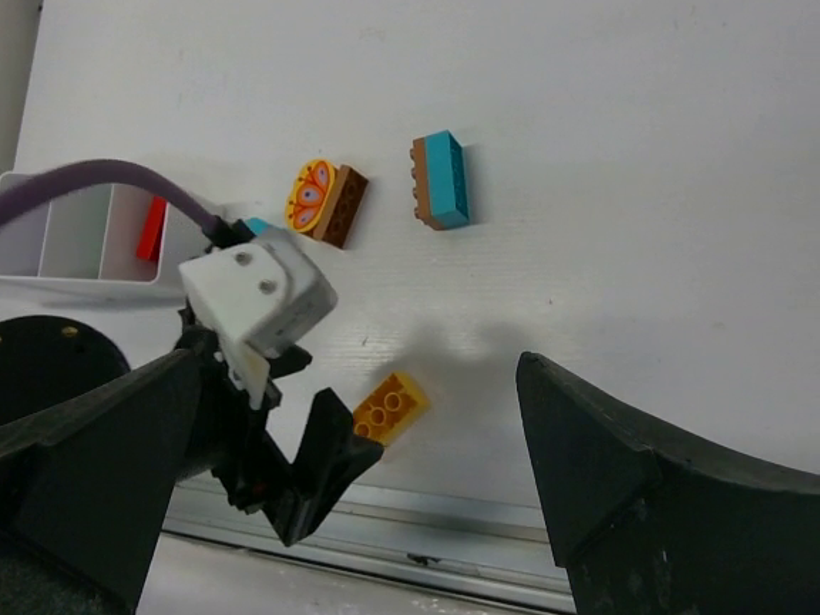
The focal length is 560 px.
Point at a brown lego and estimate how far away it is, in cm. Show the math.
Position in the image: (343, 198)
Opposite edges: (326, 243), (354, 171)
Span in the image = √((354 - 326)² + (243 - 171)²) = 77 px
Physical span ≈ 6.3 cm
Depth = focal length × physical span / span in the image = 560 × 6.3 / 77 = 45.8 cm
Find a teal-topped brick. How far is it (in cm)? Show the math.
Position in the image: (447, 192)
Opposite edges: (442, 131), (451, 226)
Span in the image = √((451 - 442)² + (226 - 131)²) = 95 px
Physical span ≈ 6.9 cm
Depth = focal length × physical span / span in the image = 560 × 6.9 / 95 = 40.7 cm
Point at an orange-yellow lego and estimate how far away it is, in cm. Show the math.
Position in the image: (397, 402)
Opposite edges: (371, 393), (406, 429)
Span in the image = √((406 - 371)² + (429 - 393)²) = 50 px
Physical span ≈ 3.6 cm
Depth = focal length × physical span / span in the image = 560 × 3.6 / 50 = 40.3 cm
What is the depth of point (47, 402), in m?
0.172
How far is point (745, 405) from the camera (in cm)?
31.9
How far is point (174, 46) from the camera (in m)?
0.628
